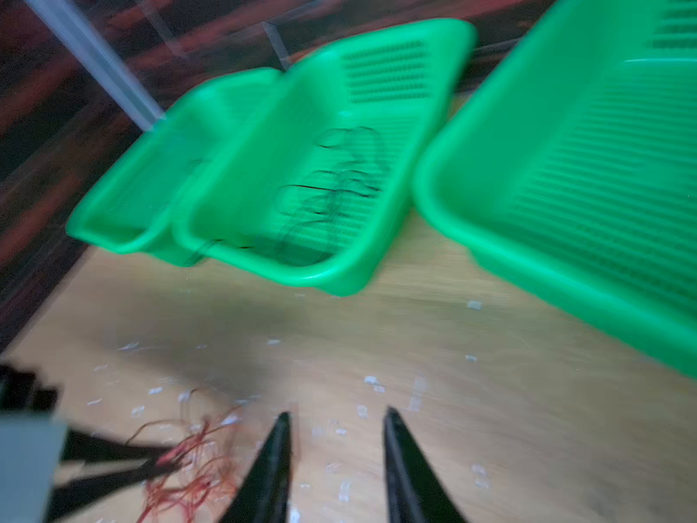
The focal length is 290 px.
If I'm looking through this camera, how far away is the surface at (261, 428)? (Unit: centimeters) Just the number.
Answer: 27.3
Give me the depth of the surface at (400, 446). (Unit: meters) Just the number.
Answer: 0.085
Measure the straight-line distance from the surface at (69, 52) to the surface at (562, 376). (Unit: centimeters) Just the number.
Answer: 98.0
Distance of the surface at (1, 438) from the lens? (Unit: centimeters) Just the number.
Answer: 13.0
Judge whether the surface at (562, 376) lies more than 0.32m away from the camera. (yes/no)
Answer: no
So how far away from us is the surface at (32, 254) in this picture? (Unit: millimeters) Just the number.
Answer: 573
